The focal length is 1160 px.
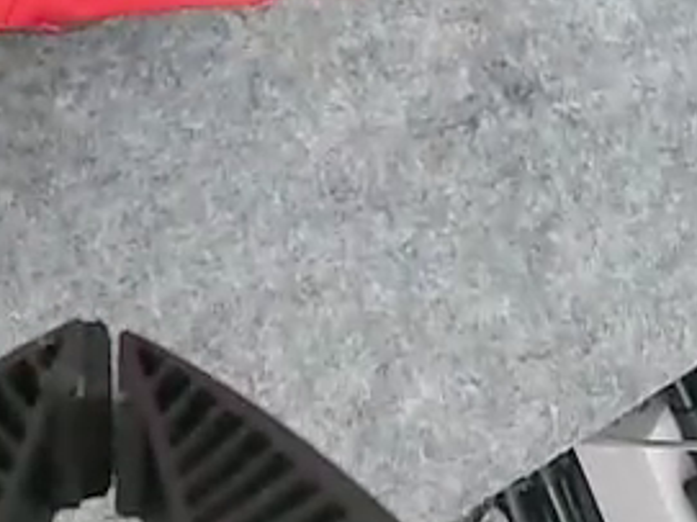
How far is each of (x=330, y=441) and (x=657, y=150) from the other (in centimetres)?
13.4

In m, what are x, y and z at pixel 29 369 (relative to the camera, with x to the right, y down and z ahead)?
(-0.034, 0.012, 0.122)

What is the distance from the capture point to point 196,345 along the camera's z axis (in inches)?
11.88

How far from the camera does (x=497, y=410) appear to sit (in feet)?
1.13

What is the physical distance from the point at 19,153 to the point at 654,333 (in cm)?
19.9

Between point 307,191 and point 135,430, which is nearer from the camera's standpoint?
point 135,430

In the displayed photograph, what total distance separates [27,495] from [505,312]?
0.810 ft

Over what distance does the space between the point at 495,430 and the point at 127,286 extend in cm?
11.8

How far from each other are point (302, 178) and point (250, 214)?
0.058 ft

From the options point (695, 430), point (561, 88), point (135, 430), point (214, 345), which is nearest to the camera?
point (135, 430)

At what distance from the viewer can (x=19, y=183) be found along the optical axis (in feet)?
0.91

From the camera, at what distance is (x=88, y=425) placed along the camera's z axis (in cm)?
12.2

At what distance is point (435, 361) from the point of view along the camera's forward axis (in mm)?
334

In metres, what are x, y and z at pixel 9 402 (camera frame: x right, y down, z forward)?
(-0.034, 0.015, 0.116)

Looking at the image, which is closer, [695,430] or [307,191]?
[307,191]

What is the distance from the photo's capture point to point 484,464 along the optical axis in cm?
34.3

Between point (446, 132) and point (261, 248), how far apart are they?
0.06 metres

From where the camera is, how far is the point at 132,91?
0.29 m

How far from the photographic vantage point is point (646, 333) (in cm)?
36.6

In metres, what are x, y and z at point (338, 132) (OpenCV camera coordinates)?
(-0.003, -0.035, 0.316)

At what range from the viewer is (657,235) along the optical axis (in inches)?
14.38

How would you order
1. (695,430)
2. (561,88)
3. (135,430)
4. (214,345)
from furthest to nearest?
(695,430) > (561,88) > (214,345) > (135,430)
